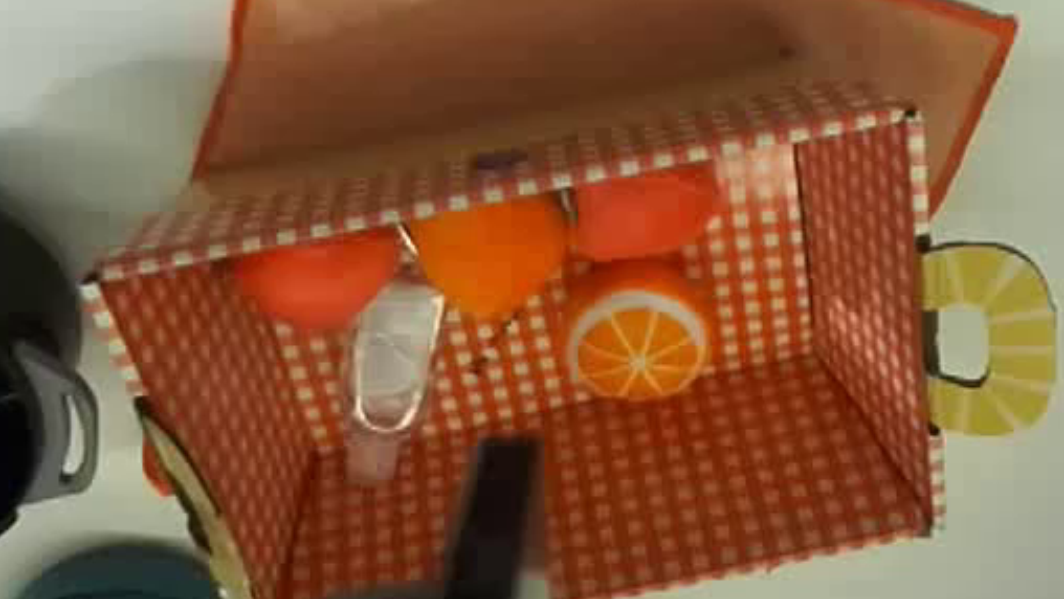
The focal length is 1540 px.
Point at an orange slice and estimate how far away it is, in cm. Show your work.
Pixel: (639, 340)
Edge pixels: (568, 329), (715, 329)
Apparent span = 715 - 568 = 147 px
Real span ~ 5.4 cm
Depth = focal length * real span / apparent span = 1540 * 5.4 / 147 = 56.6 cm
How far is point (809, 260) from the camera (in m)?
0.596
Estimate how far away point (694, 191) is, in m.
0.533
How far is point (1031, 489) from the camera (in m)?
0.699
